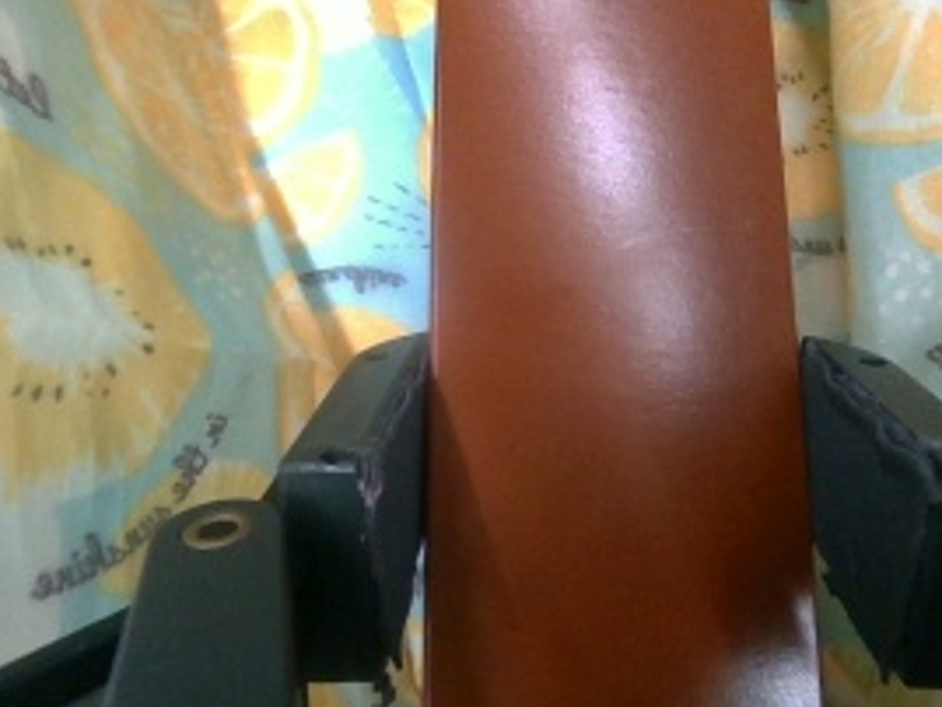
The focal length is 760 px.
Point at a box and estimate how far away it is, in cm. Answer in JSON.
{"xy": [611, 204], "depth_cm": 9.6}
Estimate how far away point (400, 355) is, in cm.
9.4
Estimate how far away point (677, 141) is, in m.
0.10
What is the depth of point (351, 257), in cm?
15.6
